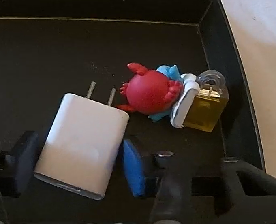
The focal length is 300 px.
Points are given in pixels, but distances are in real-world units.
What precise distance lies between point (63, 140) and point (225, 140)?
0.104 metres

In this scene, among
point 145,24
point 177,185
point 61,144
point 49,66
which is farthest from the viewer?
point 145,24

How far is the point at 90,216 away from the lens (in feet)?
0.482

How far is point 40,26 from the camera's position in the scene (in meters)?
0.186

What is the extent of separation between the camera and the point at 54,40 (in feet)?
0.601

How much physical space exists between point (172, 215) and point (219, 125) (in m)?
0.126

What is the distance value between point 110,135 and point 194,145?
0.070 m

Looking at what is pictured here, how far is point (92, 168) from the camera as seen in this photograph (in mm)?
118

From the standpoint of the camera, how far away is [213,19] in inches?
7.62

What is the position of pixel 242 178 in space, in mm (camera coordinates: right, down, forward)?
(33, 21, 88)

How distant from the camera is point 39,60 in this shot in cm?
17.6

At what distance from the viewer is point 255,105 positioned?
197 millimetres

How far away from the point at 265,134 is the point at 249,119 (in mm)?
39

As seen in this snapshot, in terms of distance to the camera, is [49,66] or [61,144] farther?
[49,66]

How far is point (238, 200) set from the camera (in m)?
0.072

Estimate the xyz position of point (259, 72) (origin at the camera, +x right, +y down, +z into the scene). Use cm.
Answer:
(9.1, -2.7, 21.2)

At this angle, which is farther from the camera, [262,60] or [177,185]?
[262,60]
